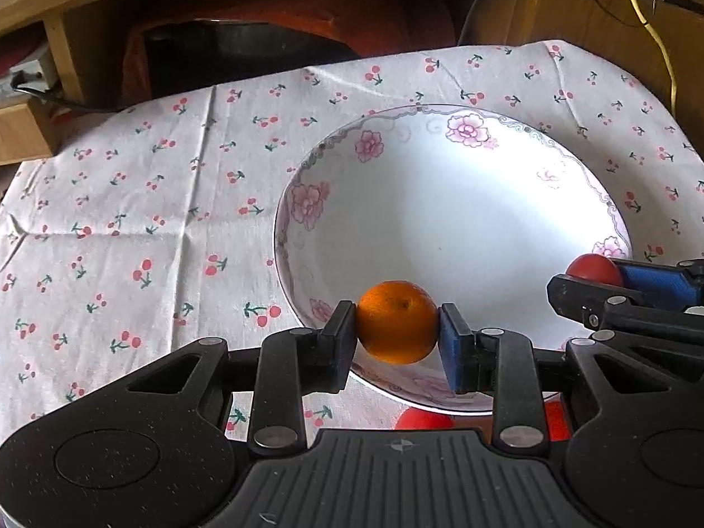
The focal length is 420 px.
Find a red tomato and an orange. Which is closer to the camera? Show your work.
Red tomato: pixel (592, 267), depth ~ 17.0 cm
Orange: pixel (397, 320), depth ~ 13.9 cm
Compare the depths: 13.9 < 17.0
Closer to the camera: orange
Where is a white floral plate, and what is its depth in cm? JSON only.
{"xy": [465, 204], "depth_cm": 24.3}
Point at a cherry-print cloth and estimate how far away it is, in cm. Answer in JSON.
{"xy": [128, 246], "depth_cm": 21.1}
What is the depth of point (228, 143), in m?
0.273
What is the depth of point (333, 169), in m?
0.230
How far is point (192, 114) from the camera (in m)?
0.289
